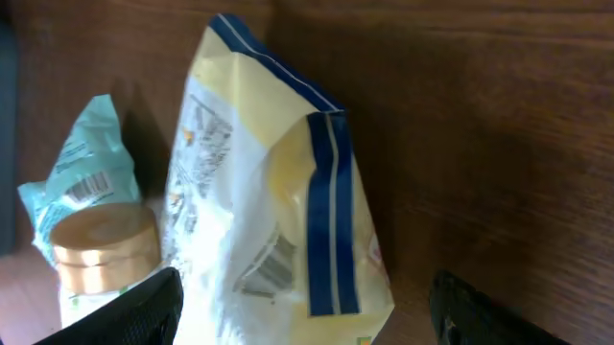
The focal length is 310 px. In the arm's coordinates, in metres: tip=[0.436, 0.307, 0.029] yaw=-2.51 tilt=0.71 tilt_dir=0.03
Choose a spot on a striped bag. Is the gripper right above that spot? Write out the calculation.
Striped bag: at (279, 193)
Where the gripper would land: (359, 253)
Offset right in the picture ≈ -0.005 m
Offset up in the picture ≈ 0.029 m
Picture right, in the arm's axes = (cos(yaw), sin(yaw)) = (cos(-2.51), sin(-2.51)) = (-0.807, -0.590)
Picture up, in the arm's axes = (-sin(yaw), cos(yaw)) = (0.590, -0.807)
Move = offset right × picture right + offset up × picture up = -0.005 × (-0.807, -0.590) + 0.029 × (0.590, -0.807) = (0.021, -0.020) m
Target = tip + move = (0.436, 0.307) + (0.021, -0.020) = (0.457, 0.287) m
Distance to move = √(0.021² + (-0.020)²) = 0.029 m
Lined up (within 0.02 m)? 0.029 ≥ 0.02, so no
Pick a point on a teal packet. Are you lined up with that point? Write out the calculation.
Teal packet: at (82, 177)
Where the gripper would land: (359, 253)
Offset right in the picture ≈ -0.173 m
Offset up in the picture ≈ 0.024 m
Picture right, in the arm's axes = (cos(yaw), sin(yaw)) = (cos(-2.51), sin(-2.51)) = (-0.807, -0.590)
Picture up, in the arm's axes = (-sin(yaw), cos(yaw)) = (0.590, -0.807)
Move = offset right × picture right + offset up × picture up = -0.173 × (-0.807, -0.590) + 0.024 × (0.590, -0.807) = (0.154, 0.083) m
Target = tip + move = (0.436, 0.307) + (0.154, 0.083) = (0.590, 0.390) m
Distance to move = √(0.154² + 0.083²) = 0.175 m
Lined up (within 0.02 m)? 0.175 ≥ 0.02, so no
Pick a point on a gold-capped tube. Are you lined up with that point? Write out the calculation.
Gold-capped tube: at (101, 248)
Where the gripper would land: (359, 253)
Offset right in the picture ≈ -0.121 m
Offset up in the picture ≈ -0.009 m
Picture right, in the arm's axes = (cos(yaw), sin(yaw)) = (cos(-2.51), sin(-2.51)) = (-0.807, -0.590)
Picture up, in the arm's axes = (-sin(yaw), cos(yaw)) = (0.590, -0.807)
Move = offset right × picture right + offset up × picture up = -0.121 × (-0.807, -0.590) + (-0.009) × (0.590, -0.807) = (0.092, 0.079) m
Target = tip + move = (0.436, 0.307) + (0.092, 0.079) = (0.528, 0.386) m
Distance to move = √(0.092² + 0.079²) = 0.121 m
Lined up (within 0.02 m)? 0.121 ≥ 0.02, so no
